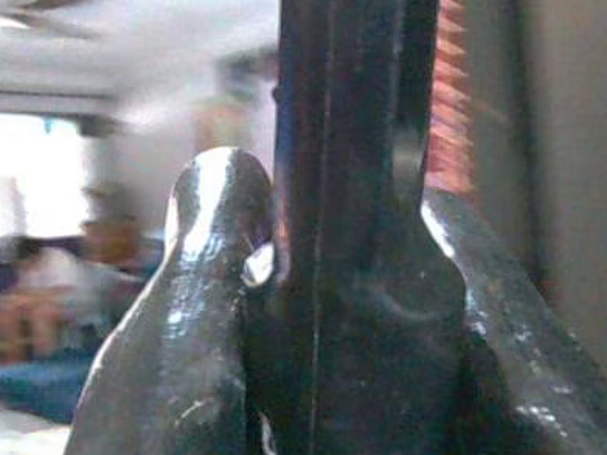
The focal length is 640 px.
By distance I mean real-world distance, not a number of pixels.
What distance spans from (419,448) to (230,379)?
20mm

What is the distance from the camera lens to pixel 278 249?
0.060 m

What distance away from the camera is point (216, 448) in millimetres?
53

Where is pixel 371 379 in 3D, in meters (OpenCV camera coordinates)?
(0.006, 0.014, 0.060)

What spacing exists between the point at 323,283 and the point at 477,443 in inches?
0.82

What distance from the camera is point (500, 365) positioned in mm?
60

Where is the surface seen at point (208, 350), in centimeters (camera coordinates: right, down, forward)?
(-0.9, 1.1, 5.8)

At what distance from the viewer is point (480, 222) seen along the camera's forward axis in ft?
0.260

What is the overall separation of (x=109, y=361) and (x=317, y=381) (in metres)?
0.020

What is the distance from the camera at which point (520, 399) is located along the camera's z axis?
2.26 inches

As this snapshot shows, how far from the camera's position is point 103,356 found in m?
0.062

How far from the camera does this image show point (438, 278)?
6.1 cm

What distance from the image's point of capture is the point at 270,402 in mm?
63

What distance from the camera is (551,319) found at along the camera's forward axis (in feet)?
0.213

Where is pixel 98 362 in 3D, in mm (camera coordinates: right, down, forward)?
(-20, 13, 62)
